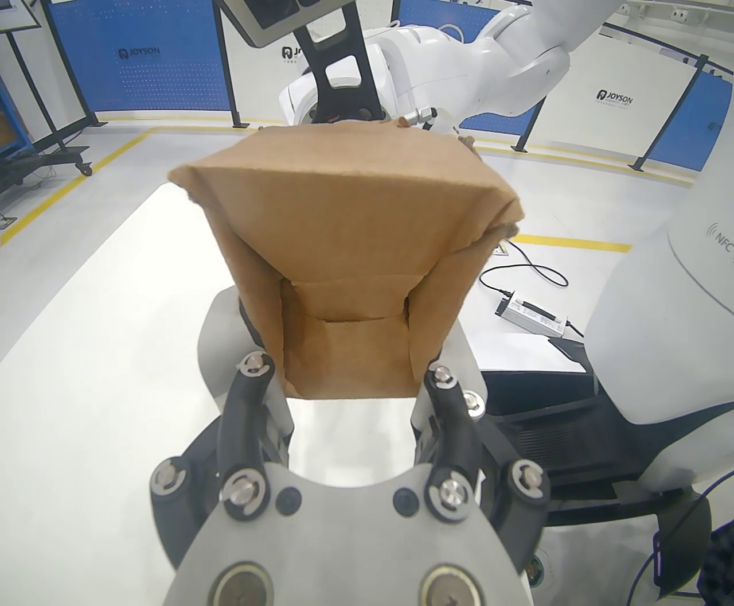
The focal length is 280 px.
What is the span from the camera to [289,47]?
2.220 m

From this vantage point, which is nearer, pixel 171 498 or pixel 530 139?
pixel 171 498

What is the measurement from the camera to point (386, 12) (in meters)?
2.016

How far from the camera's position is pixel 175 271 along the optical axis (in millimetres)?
434

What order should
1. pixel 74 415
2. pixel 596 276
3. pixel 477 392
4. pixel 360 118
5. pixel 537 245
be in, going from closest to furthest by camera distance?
pixel 477 392
pixel 360 118
pixel 74 415
pixel 596 276
pixel 537 245

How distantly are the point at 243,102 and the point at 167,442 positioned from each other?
10.635 ft

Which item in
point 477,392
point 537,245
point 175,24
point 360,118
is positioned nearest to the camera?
point 477,392

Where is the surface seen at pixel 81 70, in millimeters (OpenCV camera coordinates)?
(-2534, -2242, 2234)

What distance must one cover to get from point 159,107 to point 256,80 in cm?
105.5

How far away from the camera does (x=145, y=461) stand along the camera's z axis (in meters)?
0.258

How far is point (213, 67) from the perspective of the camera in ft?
7.615

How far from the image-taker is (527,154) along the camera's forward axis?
8.790 feet

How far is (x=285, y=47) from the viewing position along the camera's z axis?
222.1 cm

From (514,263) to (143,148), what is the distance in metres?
2.996

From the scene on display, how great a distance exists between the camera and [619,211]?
6.648 ft

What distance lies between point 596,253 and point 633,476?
1.660 m

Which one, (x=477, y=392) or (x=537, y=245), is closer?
(x=477, y=392)

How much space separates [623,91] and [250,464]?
4067 mm

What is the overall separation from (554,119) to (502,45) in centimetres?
342.9

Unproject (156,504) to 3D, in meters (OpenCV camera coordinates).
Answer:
(-0.048, 0.049, 0.064)

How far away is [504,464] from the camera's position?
0.236 feet

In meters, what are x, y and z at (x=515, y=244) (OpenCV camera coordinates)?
(1.010, -0.389, 1.645)

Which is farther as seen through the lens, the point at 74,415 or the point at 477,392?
the point at 74,415
